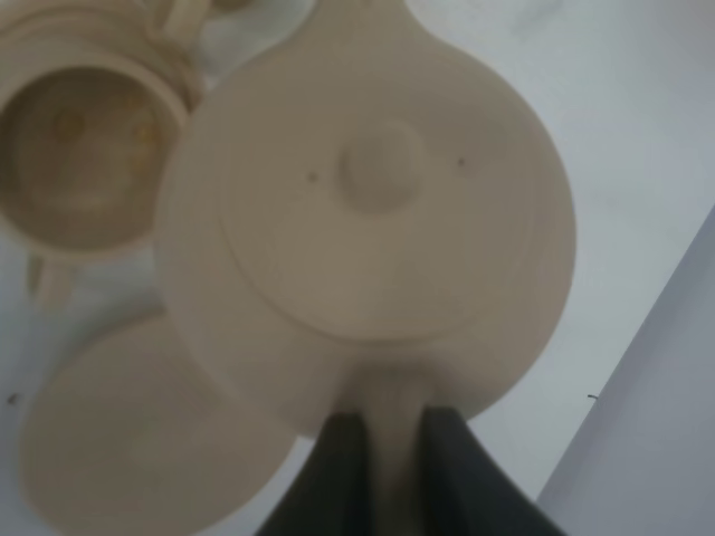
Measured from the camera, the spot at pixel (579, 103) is 31.6 centimeters away.
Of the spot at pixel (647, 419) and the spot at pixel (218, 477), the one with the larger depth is the spot at pixel (647, 419).
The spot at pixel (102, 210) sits 20.6 centimeters from the camera.
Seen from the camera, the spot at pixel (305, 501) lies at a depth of 8.7 centimeters.
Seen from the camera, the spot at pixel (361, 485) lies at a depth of 9.9 centimeters.
